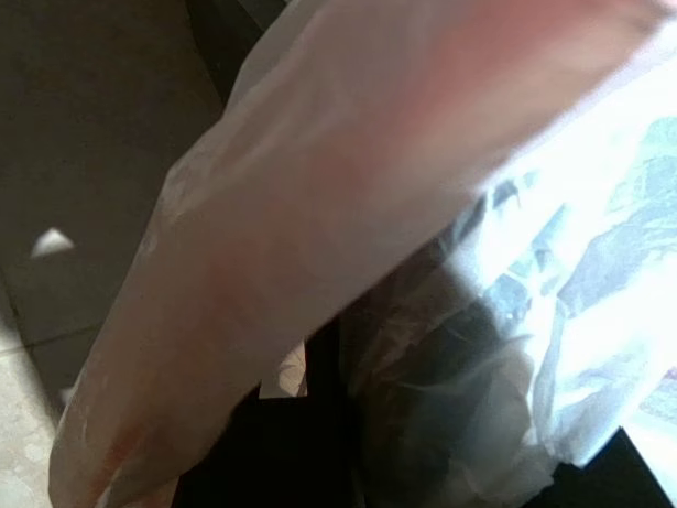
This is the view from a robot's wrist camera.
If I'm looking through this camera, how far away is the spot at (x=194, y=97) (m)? Around 0.383 m.
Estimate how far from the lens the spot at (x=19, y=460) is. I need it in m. Around 0.426 m.
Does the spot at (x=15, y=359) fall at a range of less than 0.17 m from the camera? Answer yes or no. No.
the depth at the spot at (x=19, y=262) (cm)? Around 38.3 cm.
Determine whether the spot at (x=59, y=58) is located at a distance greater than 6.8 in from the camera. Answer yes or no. Yes.
